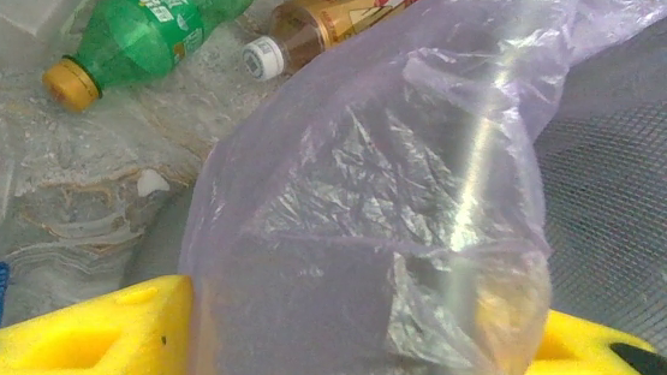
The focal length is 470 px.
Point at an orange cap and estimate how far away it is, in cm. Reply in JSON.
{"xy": [67, 82], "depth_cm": 26.6}
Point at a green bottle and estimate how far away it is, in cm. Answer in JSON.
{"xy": [158, 19], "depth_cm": 28.3}
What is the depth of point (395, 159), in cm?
6.7
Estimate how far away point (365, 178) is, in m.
0.067
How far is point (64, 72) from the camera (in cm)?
26.7
